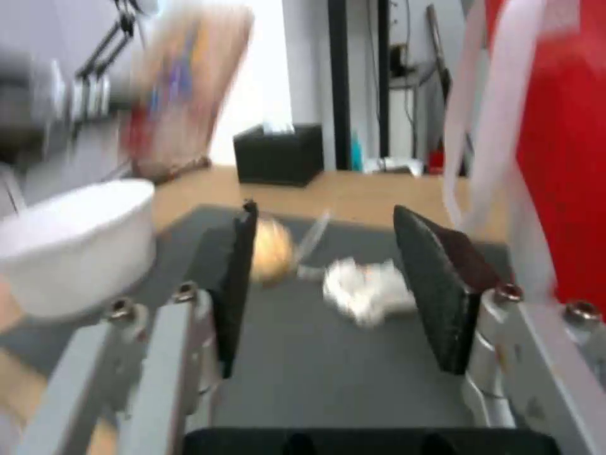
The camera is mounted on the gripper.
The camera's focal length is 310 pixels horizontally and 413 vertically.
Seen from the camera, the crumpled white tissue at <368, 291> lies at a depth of 361 mm.
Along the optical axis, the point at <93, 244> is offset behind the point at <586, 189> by 256 mm.
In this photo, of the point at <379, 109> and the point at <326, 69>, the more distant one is the point at <379, 109>.
